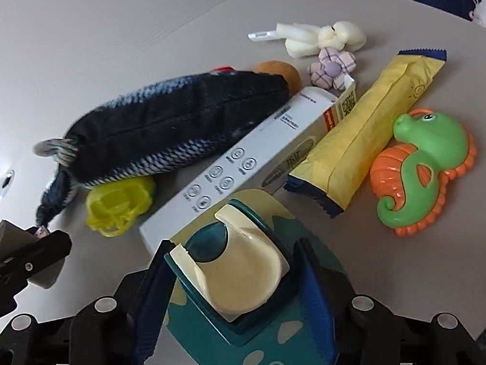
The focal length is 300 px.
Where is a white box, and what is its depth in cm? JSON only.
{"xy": [279, 143], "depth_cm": 16.9}
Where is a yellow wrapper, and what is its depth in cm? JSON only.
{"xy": [335, 167], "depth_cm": 15.1}
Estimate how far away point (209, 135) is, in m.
0.177
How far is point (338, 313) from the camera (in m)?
0.072
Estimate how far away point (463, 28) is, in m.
0.198
